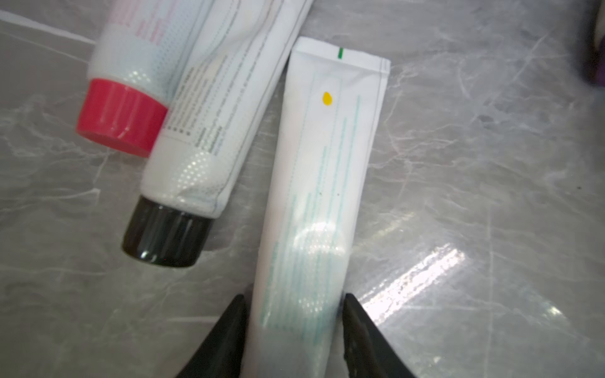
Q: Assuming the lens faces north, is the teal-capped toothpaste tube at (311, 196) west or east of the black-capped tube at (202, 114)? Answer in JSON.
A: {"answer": "east"}
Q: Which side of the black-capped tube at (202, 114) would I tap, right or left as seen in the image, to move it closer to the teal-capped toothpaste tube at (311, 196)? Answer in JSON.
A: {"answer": "left"}
